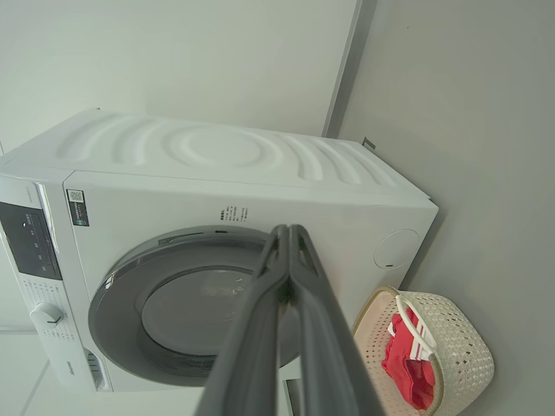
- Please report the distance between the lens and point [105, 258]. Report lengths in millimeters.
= 476
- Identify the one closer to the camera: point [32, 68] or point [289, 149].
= point [289, 149]
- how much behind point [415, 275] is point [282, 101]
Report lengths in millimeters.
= 372
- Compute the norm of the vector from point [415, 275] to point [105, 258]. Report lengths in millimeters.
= 644
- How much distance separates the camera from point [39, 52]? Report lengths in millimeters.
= 839
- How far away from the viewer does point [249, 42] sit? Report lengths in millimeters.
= 913
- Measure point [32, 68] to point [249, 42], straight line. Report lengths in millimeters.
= 657
